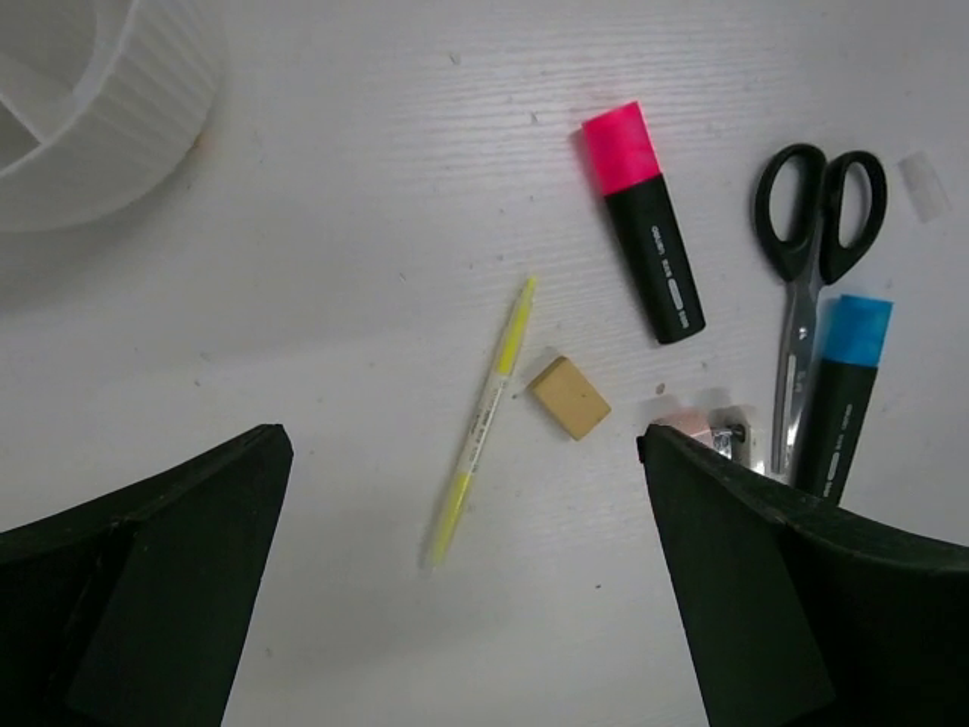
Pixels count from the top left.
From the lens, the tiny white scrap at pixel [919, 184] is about 28.7 centimetres away.
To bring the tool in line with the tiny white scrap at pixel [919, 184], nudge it right.
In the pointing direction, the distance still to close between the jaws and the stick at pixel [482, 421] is 7.0 centimetres.
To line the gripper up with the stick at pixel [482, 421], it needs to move 0.3 centimetres right.
